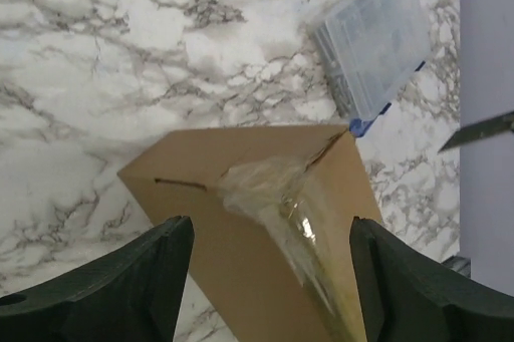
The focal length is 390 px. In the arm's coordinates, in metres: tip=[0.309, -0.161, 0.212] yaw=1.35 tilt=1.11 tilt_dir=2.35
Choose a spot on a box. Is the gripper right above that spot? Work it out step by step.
Box: at (272, 196)
Going straight down, the gripper lands at: (80, 199)
Gap right in the image: about 0.022 m
Gap up in the image: about 0.009 m
Image right, in the arm's axes = (cos(yaw), sin(yaw)) = (cos(1.35), sin(1.35)) = (0.219, 0.976)
Image up, in the arm's axes = (-sin(yaw), cos(yaw)) = (-0.976, 0.219)
Move = gap right * image right + gap up * image up = 0.022 * (0.219, 0.976) + 0.009 * (-0.976, 0.219) = (-0.004, 0.023) m
Goal = tip + move = (0.309, -0.161) + (-0.004, 0.023) = (0.305, -0.138) m
Length of the move = sqrt((-0.004)^2 + 0.023^2) = 0.023 m
Lined up (within 0.02 m)? 0.023 >= 0.02, so no
